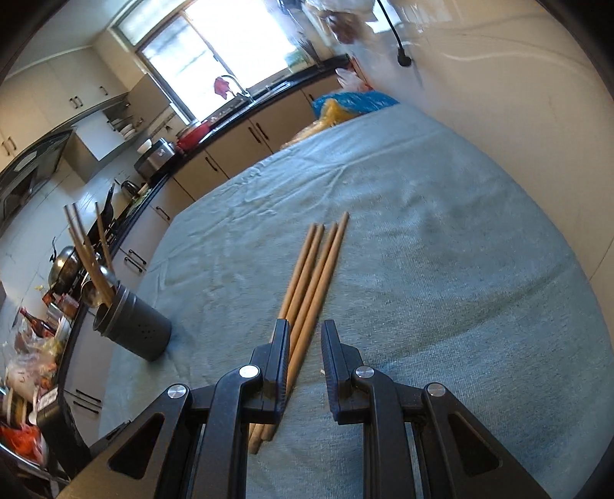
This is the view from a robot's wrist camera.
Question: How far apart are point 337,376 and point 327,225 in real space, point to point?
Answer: 206 millimetres

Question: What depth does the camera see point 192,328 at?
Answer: 273 millimetres

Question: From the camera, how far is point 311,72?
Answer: 1254 millimetres

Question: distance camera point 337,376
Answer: 78 millimetres

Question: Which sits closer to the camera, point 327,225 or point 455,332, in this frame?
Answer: Point 455,332

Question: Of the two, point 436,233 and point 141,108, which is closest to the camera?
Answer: Point 436,233

